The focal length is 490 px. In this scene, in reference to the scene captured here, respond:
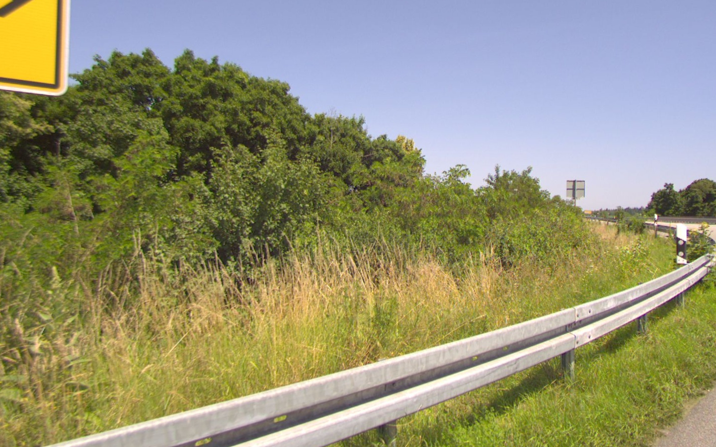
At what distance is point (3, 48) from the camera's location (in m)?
3.05

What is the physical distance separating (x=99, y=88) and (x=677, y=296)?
3433 centimetres

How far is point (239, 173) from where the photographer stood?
26.2ft

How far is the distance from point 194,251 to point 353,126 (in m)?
38.2

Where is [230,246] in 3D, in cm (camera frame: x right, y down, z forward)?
(-198, 34, 784)

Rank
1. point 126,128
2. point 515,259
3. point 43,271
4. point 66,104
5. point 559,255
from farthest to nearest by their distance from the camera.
point 66,104 → point 126,128 → point 559,255 → point 515,259 → point 43,271

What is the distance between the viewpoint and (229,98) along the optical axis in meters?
31.0

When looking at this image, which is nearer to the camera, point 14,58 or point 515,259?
point 14,58

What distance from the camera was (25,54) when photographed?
3.10 meters

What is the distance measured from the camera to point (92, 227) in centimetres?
760

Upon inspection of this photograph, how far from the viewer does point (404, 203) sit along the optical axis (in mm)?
9644

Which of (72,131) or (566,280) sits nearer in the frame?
(566,280)

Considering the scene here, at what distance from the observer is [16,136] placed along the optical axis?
36.2m

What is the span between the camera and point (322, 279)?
22.5 ft

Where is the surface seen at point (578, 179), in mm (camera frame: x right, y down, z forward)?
(22738, -4364, 49492)

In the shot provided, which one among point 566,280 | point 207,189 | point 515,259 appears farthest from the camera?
point 515,259

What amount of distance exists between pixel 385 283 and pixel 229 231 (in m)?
2.56

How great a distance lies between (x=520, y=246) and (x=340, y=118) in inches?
1389

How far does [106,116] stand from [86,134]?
1214mm

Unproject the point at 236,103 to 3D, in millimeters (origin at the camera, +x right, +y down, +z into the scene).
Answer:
(-7200, -6910, 29780)

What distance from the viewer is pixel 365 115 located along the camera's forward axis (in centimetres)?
4282

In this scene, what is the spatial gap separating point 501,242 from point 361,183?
11.4 ft

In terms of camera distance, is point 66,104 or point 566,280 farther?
point 66,104
